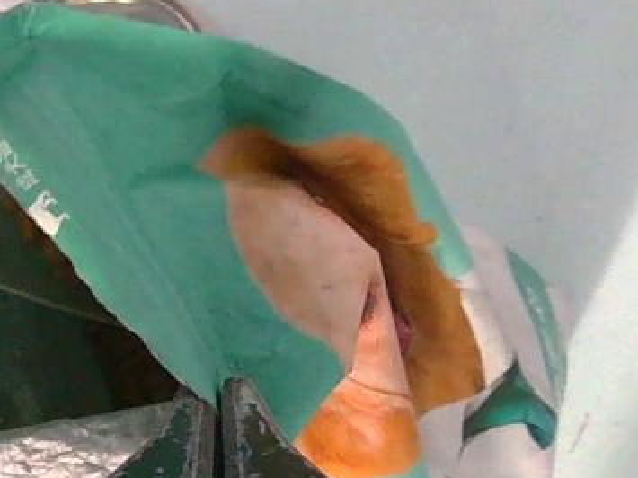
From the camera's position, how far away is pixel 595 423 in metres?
0.457

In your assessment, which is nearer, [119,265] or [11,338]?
[119,265]

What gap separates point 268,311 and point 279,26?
0.346 meters

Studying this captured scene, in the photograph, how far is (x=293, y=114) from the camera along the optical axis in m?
0.179

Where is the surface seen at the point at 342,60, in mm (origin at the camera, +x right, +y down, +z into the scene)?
(12, -105, 474)

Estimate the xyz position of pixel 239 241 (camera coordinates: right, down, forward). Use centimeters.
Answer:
(-1.7, 0.1, 16.4)

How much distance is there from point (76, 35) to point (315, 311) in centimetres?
7.6

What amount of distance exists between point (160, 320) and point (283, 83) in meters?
0.068

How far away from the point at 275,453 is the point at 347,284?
0.078 m

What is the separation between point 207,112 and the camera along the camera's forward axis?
170 mm

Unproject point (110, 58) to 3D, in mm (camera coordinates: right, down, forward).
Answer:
(-43, -37, 158)

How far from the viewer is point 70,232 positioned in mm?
134

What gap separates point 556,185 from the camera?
1.546 feet

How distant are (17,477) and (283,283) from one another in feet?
0.226

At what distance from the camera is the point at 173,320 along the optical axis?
0.452ft

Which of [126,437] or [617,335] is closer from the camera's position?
[126,437]

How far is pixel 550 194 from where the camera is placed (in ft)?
1.544

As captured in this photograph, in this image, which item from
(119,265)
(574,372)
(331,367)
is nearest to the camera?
(119,265)

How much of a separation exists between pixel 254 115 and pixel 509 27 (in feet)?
1.125

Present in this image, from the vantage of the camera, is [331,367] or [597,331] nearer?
[331,367]

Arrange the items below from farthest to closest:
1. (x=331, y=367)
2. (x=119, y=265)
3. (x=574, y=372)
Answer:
(x=574, y=372) > (x=331, y=367) > (x=119, y=265)

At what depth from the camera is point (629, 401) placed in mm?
459

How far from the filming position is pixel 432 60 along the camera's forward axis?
0.477 metres
